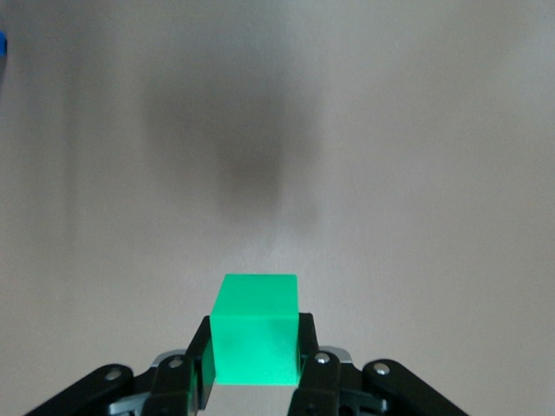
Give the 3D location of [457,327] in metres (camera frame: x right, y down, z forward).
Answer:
(0.166, 0.110, 0.310)

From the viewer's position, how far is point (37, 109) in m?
0.275

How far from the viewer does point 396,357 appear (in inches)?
12.24

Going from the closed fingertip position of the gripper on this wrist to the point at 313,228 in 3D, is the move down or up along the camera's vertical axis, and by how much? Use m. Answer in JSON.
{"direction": "up", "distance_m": 0.043}

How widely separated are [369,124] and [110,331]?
0.293 m

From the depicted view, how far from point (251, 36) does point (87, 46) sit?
0.134 m

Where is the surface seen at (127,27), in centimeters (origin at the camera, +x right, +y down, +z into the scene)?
(-12.4, -14.8, 27.0)

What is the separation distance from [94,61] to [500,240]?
0.384 meters

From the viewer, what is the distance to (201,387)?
0.401ft

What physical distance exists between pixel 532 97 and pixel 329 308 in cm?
25.6

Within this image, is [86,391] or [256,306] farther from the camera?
[256,306]

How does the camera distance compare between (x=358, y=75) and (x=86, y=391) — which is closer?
(x=86, y=391)

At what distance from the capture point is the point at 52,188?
0.282 m

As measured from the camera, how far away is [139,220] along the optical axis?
0.946 feet

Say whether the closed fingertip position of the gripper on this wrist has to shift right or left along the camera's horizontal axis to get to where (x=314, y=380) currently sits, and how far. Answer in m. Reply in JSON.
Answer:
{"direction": "right", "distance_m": 0.021}

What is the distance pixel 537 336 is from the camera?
0.313m

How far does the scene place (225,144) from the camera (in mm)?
284

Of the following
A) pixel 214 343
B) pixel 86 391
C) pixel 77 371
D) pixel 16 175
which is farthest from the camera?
pixel 77 371

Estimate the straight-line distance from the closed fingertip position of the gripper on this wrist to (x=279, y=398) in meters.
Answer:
0.188

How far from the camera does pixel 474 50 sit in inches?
11.16

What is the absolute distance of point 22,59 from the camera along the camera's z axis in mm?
270

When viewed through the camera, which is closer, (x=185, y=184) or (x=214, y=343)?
(x=214, y=343)

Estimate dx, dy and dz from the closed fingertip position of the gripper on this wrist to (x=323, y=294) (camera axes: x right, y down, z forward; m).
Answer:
(0.051, 0.017, 0.138)

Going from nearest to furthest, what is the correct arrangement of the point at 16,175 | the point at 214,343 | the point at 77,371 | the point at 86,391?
the point at 86,391
the point at 214,343
the point at 16,175
the point at 77,371

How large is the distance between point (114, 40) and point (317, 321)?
29.6 cm

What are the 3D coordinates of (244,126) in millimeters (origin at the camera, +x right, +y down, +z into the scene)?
(-29, -70, 283)

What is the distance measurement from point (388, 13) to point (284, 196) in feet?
0.576
